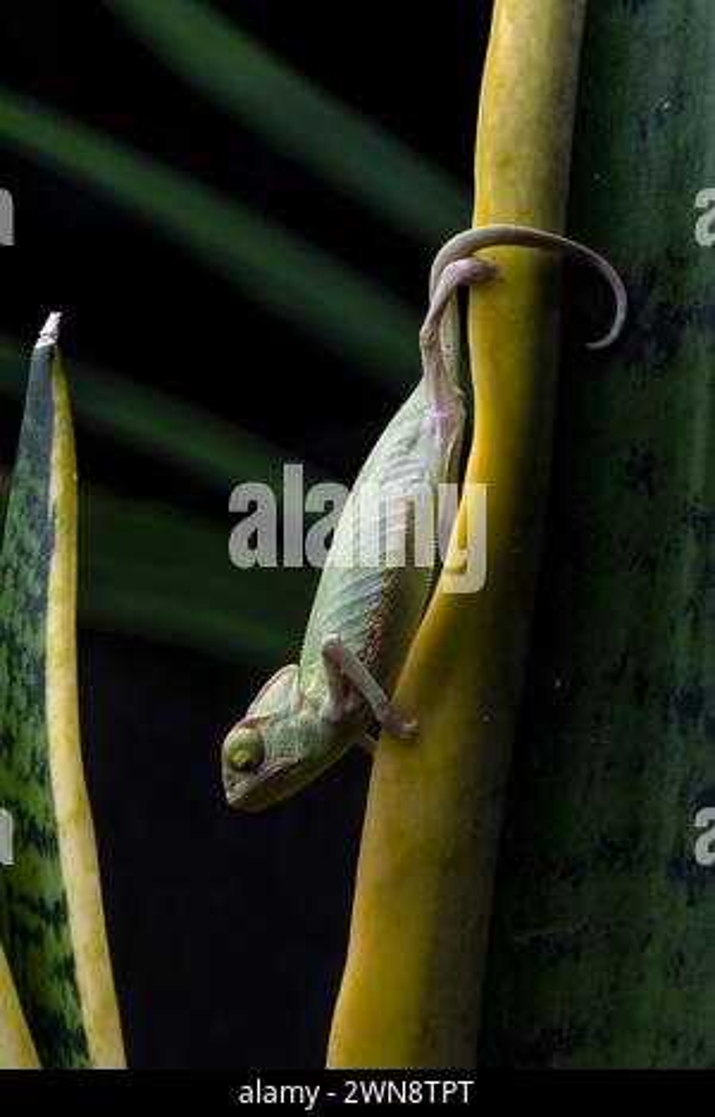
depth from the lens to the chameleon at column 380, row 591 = 34.8 cm
